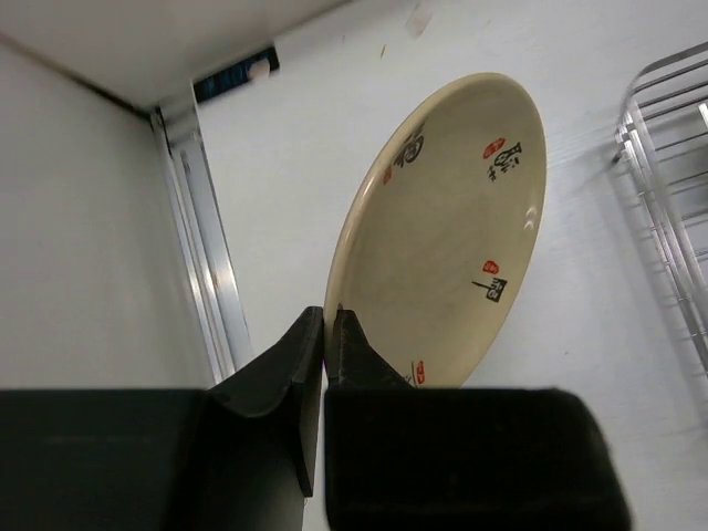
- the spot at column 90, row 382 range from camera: 38.8 centimeters.
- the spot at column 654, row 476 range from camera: 36.4 centimeters.
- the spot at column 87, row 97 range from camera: 48.2 centimeters.
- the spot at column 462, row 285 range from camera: 22.8 centimeters.
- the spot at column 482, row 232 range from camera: 22.4 centimeters.
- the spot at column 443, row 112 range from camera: 16.6 centimeters.
